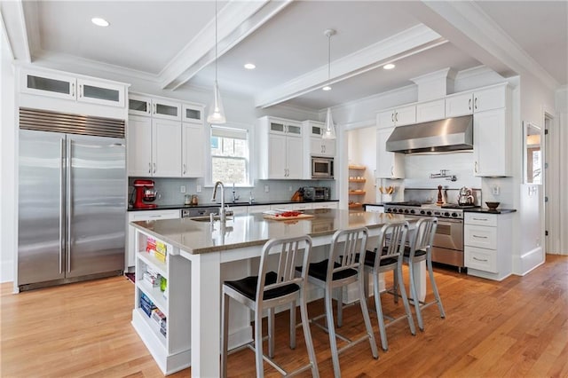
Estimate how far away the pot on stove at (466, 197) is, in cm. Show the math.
Edges: (465, 186), (465, 206)
Real size ≈ 28.0 cm
Apparent size = 206 − 186 = 20 px
Focal length ≈ 320 px
Distance = focal length × real size ÷ apparent size = 320 × 28.0 ÷ 20 = 448.0 cm
